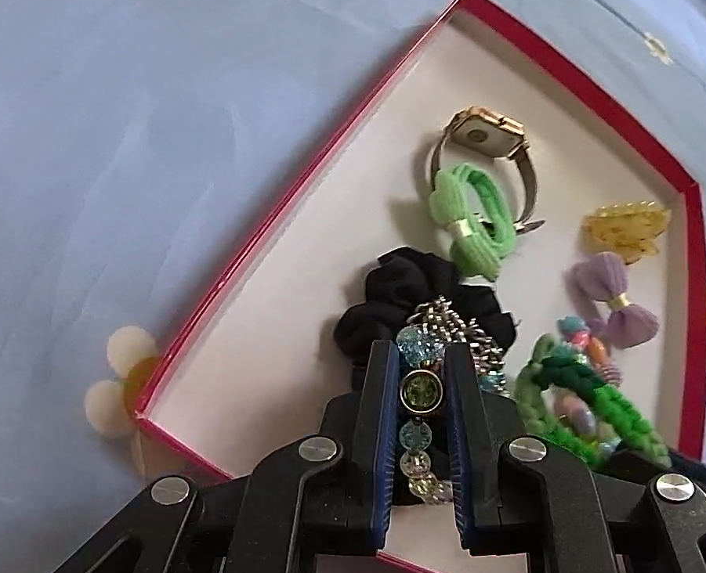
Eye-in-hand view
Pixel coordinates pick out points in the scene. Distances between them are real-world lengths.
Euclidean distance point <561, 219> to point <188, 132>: 185 mm
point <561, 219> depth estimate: 234 mm
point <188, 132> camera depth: 172 mm
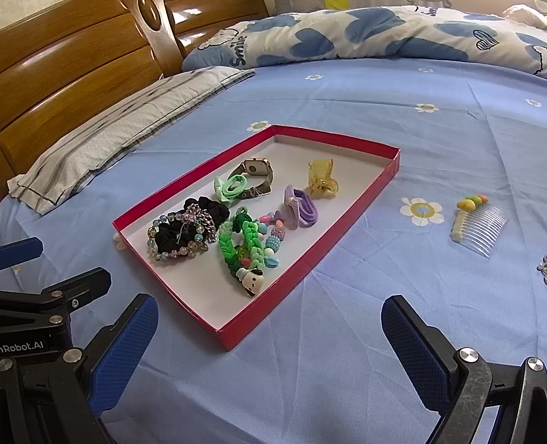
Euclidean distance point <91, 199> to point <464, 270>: 537 mm
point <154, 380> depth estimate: 167 mm
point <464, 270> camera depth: 191 mm
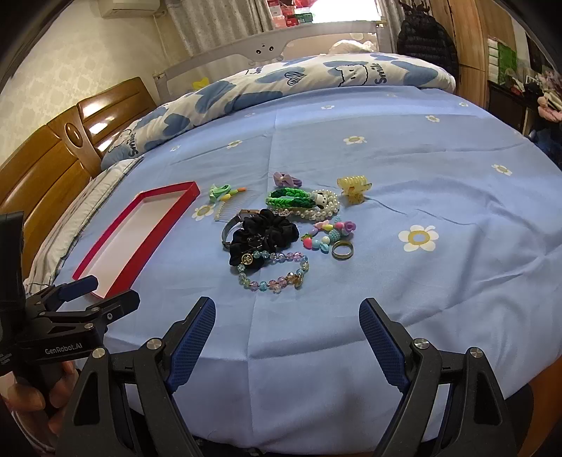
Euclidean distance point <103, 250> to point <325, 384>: 508 mm
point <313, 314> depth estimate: 180 mm
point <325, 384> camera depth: 136 mm
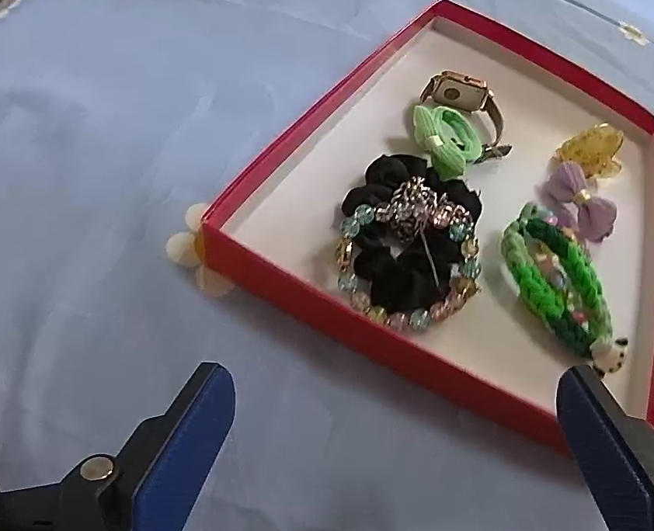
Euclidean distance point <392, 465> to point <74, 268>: 155 mm
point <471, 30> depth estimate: 339 mm
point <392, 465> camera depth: 170 mm
